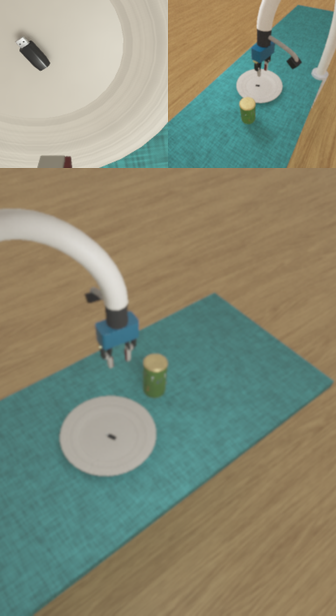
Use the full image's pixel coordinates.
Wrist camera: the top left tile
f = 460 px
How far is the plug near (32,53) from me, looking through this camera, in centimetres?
That's 34.2 cm.
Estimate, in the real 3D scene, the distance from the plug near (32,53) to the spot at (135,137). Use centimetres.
About 10.9 cm apart.
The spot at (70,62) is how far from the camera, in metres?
About 0.355 m from the camera.
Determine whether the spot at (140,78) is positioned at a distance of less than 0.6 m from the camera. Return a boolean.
true
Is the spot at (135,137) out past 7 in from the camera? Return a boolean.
true
